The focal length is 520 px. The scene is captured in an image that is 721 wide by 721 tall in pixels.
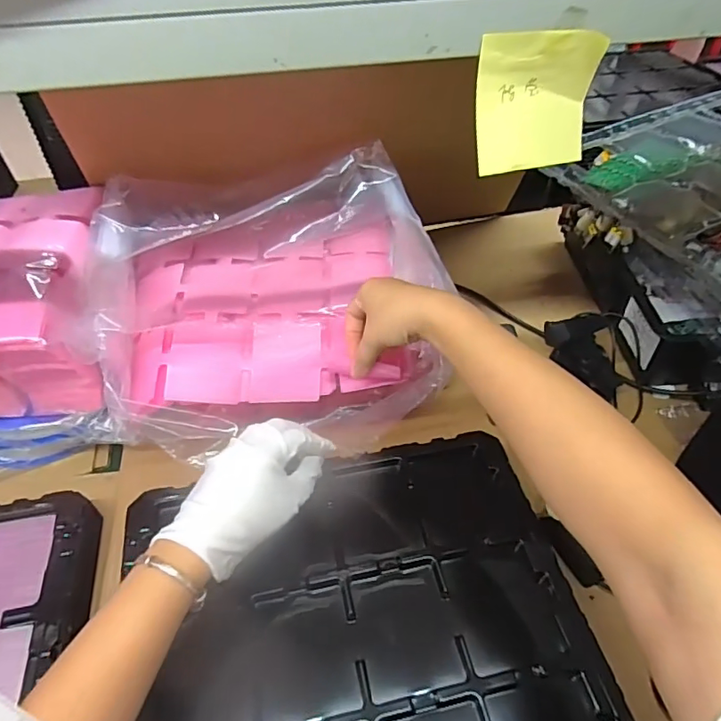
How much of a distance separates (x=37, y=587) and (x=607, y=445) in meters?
0.497

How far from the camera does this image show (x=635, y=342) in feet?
2.165

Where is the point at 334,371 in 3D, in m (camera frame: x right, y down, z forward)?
(-0.027, 0.012, 0.537)

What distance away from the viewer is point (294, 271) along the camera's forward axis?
2.020 ft

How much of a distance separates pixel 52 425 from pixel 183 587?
30.5cm

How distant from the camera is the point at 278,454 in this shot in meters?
0.417

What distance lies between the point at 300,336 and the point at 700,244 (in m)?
0.462

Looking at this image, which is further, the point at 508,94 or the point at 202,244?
the point at 202,244

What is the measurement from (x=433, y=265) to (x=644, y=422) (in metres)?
0.331

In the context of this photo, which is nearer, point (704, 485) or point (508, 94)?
point (508, 94)

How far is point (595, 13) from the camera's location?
0.287 metres

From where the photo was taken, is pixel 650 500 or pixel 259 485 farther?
pixel 259 485

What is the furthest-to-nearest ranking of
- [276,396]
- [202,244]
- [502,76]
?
[202,244] > [276,396] > [502,76]

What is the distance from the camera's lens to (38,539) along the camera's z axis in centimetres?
49.9

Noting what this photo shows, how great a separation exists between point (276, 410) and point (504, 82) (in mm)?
433

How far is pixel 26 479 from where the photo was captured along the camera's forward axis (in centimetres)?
57.1

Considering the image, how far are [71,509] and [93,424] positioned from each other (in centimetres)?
9.7

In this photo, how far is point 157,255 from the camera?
643 millimetres

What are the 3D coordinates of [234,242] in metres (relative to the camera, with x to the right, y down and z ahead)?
(-0.158, -0.148, 0.648)

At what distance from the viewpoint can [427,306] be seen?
1.326ft

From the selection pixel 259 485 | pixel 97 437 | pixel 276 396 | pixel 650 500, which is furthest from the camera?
pixel 97 437

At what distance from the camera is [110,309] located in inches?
20.38

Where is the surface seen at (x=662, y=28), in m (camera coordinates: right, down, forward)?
(0.177, -0.194, 0.302)
